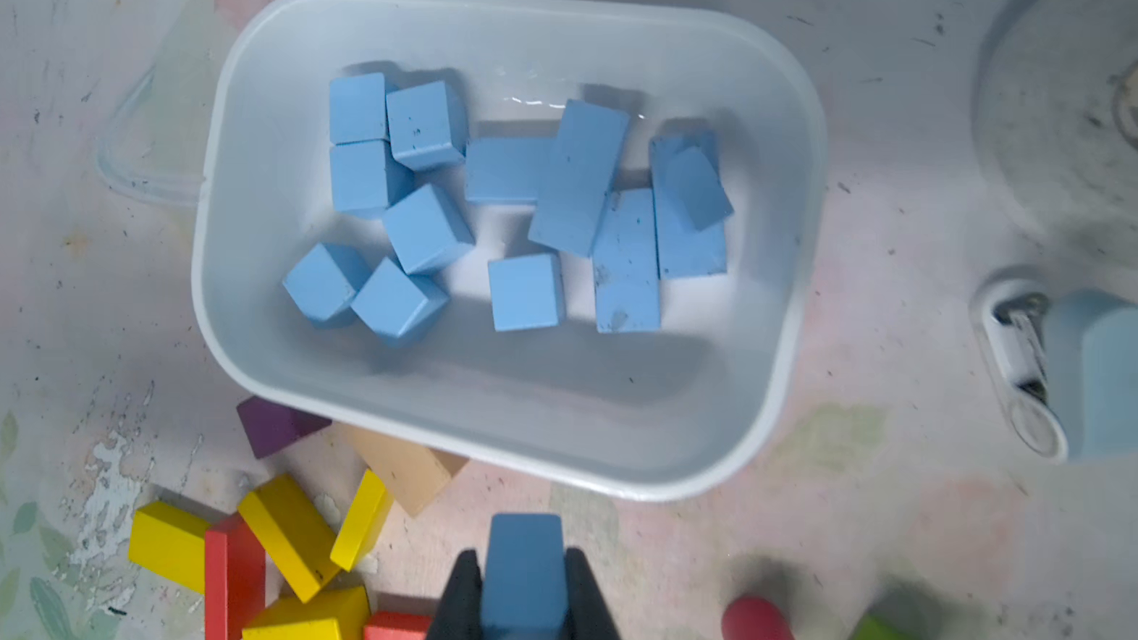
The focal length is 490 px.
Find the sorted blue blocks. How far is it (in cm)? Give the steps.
Pixel: (577, 179)
Endpoints: (544, 167), (612, 187)
Size in the image = sqrt((612 - 544)^2 + (187 - 167)^2) = 71 px
Physical size: about 3.1 cm
Depth = focal length * physical size / size in the image = 490 * 3.1 / 71 = 21.4 cm
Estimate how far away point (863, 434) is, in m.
0.219
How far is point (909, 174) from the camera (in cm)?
21.6
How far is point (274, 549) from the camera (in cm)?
25.1
